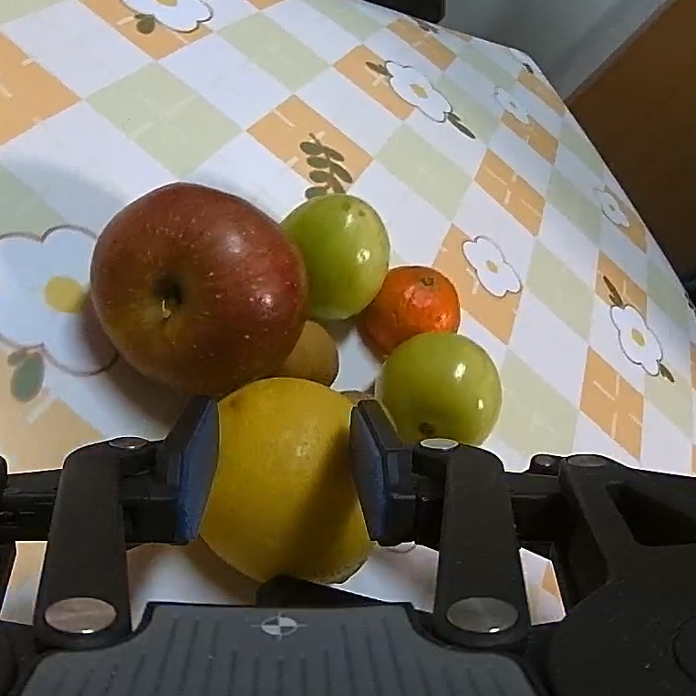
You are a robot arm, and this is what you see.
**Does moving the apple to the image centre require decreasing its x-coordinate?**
No.

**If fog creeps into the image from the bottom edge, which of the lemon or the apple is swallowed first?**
The lemon.

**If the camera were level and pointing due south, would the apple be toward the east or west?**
East.

